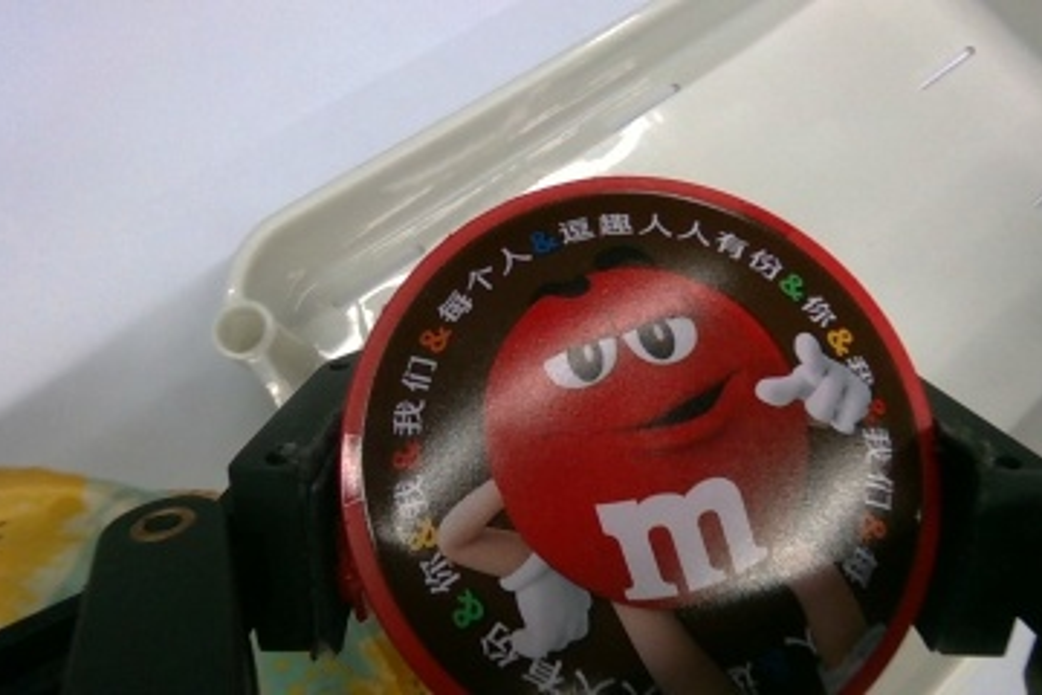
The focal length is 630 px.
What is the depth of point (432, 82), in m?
0.235
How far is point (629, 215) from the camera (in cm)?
7.7
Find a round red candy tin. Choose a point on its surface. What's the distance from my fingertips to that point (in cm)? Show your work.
Where the fingertips would meet: pixel (603, 389), depth ≈ 11.4 cm
Round red candy tin: pixel (638, 456), depth ≈ 7.1 cm
Ahead = object depth - fingertip depth = 7.1 - 11.4 = -4.3 cm
Right of the fingertips ≈ 0.0 cm
Down from the fingertips ≈ 0.5 cm
Distance = √(ahead² + right² + down²) = √((-4.3)² + 0.0² + 0.5²) = 4.3 cm
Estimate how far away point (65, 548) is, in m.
0.106
